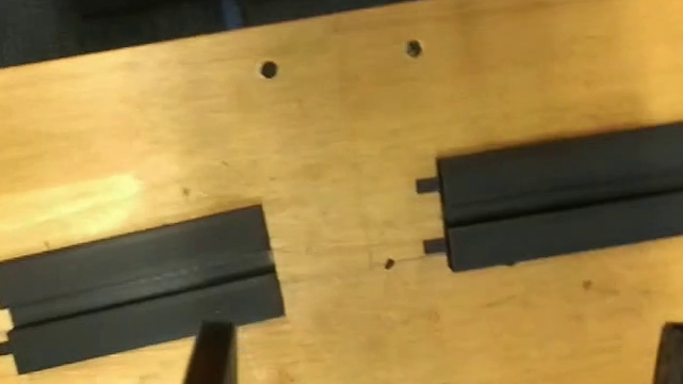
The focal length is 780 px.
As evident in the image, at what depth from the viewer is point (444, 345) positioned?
1.493ft

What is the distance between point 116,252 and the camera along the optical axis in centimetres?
43.1

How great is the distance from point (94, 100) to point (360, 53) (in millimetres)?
149

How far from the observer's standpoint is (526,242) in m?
0.443

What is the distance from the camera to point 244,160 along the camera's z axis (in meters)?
0.437

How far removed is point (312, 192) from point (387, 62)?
0.083 meters

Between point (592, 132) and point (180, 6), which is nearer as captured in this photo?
point (592, 132)

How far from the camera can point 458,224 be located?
1.466 ft

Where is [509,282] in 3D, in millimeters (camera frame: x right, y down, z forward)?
(97, 52, 454)

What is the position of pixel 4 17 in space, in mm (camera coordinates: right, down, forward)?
(-562, -290, 1297)

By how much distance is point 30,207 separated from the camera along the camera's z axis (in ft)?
1.413

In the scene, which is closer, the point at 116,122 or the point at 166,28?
the point at 116,122

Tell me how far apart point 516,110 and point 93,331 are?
26.9 cm

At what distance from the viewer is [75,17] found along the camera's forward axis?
1.303 metres

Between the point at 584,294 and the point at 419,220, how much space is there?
0.107 m

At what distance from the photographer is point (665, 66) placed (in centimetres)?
45.0

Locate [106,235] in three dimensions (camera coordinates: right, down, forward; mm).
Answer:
(-133, 24, 435)

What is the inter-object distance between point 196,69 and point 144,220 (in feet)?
0.291

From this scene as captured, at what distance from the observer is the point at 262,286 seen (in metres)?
0.436

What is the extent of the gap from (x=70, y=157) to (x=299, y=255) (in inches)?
5.48

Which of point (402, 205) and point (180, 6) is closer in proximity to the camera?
point (402, 205)
